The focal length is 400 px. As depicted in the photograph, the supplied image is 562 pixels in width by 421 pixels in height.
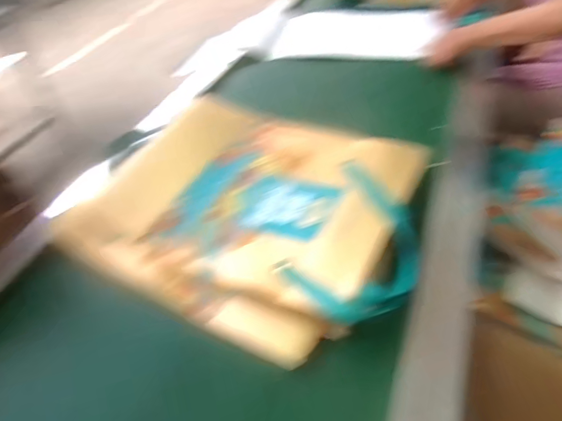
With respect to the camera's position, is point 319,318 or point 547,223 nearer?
point 319,318

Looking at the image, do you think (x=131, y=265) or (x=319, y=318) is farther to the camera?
(x=131, y=265)

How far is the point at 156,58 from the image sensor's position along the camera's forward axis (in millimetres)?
2497

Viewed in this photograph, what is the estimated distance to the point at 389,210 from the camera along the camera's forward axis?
53.0cm

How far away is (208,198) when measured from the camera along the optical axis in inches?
26.10

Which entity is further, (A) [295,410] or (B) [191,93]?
(B) [191,93]

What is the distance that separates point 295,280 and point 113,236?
0.303 metres

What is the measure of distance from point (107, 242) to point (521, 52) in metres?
0.983

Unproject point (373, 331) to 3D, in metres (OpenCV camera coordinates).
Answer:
(0.134, 0.177, 0.584)

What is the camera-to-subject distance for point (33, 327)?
1.812 ft

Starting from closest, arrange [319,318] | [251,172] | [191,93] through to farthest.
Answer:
[319,318], [251,172], [191,93]

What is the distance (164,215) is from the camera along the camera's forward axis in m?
0.664

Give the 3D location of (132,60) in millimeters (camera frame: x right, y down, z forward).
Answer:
(-865, -873, 2399)

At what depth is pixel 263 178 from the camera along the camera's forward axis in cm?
64.8

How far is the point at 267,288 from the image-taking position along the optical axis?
515 millimetres

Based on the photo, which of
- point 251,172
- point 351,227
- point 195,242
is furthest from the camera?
point 251,172

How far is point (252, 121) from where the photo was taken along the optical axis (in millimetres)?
765

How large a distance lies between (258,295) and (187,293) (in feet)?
0.327

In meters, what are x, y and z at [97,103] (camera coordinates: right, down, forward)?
(-1.040, -0.606, 2.340)

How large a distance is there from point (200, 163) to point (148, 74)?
6.580ft

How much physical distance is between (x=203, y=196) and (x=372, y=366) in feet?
1.209

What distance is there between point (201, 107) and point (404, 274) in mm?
451

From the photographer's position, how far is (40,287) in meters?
0.584
